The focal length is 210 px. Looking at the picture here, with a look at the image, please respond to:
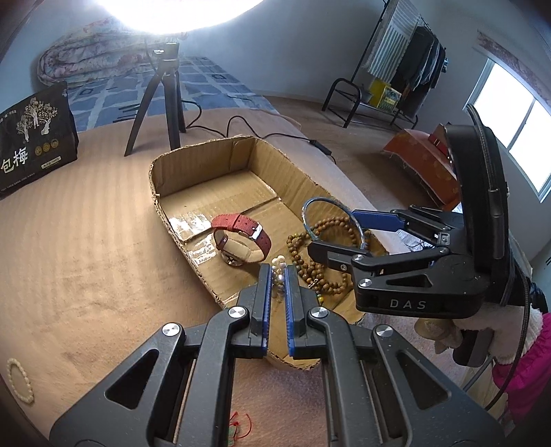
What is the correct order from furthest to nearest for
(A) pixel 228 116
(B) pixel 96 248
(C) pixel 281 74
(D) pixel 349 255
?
(C) pixel 281 74
(A) pixel 228 116
(B) pixel 96 248
(D) pixel 349 255

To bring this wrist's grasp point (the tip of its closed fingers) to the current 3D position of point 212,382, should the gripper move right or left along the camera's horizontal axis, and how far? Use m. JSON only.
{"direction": "left", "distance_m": 0.017}

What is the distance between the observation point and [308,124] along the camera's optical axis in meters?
1.404

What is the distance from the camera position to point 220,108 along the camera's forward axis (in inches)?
18.59

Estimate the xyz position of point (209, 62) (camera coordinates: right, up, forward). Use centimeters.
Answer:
(-39.1, 90.8, 95.2)

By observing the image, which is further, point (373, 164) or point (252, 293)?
point (373, 164)

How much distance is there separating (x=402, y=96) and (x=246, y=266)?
97.78 inches

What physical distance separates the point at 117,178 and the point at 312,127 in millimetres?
1372

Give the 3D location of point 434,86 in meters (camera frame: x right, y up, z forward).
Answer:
(1.697, 1.414, 1.471)

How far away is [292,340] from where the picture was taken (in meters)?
0.070

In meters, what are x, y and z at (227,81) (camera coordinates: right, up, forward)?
(-0.203, 0.558, 0.726)

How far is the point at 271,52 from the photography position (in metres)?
1.310

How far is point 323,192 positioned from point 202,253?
161 mm

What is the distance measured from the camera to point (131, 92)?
0.491 m

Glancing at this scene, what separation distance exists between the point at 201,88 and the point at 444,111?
2.869 meters

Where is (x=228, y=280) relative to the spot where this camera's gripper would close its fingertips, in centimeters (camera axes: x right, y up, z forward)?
(-4.9, -3.0, 7.9)

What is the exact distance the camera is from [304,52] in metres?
1.403

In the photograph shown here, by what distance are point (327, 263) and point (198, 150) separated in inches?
8.18

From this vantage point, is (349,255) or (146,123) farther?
(146,123)

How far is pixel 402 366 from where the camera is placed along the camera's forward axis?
5.0 centimetres

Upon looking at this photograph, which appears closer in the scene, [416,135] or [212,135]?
[212,135]

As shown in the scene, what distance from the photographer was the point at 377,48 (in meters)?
1.174

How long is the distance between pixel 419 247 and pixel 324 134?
0.956 meters

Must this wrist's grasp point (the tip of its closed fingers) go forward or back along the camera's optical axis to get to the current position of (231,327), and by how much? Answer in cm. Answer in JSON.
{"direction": "back", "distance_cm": 6.0}

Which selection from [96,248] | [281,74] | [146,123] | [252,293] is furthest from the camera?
[281,74]

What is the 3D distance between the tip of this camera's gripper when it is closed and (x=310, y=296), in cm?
4.0

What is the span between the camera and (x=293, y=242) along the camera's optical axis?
25.3cm
